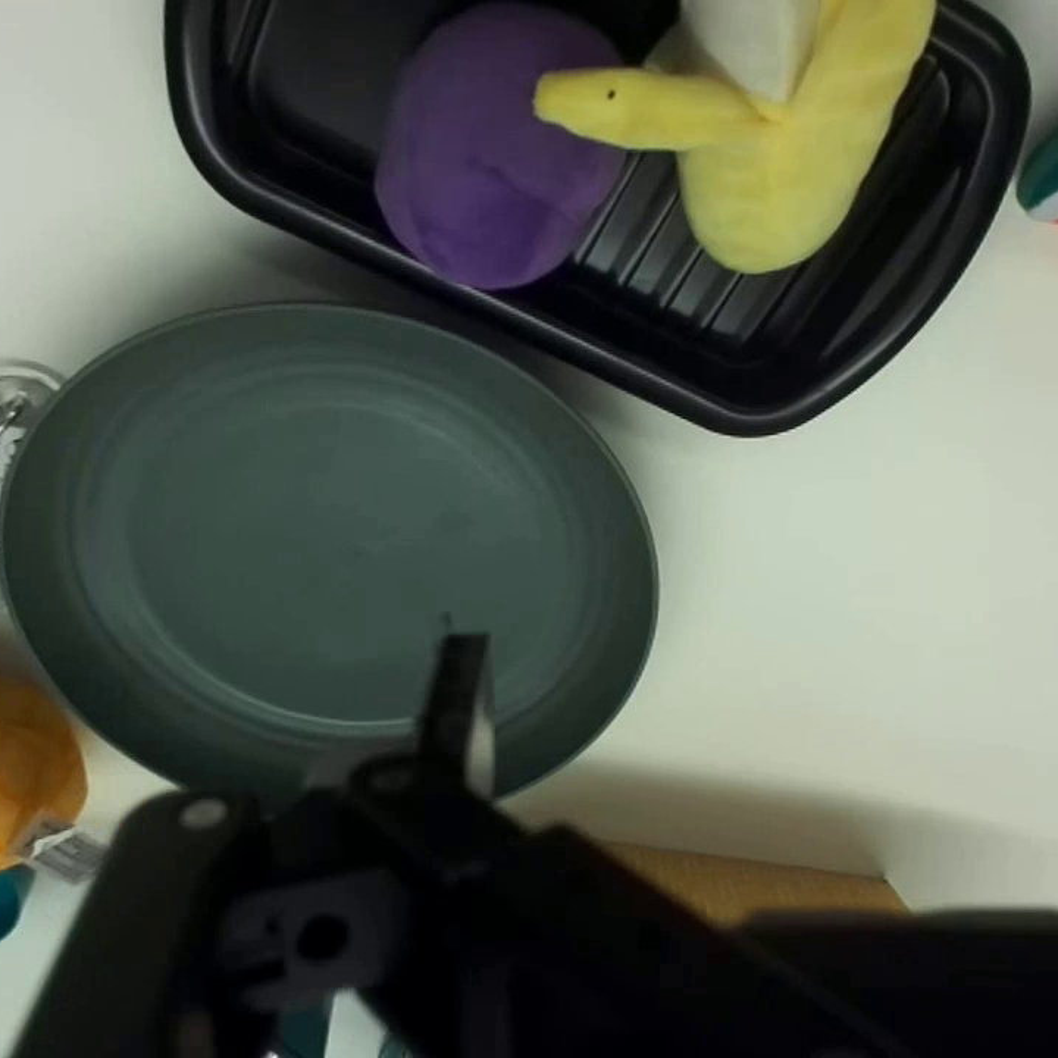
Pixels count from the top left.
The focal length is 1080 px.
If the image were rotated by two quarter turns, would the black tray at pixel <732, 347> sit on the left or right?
left
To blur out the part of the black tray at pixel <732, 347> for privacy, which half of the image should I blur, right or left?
right
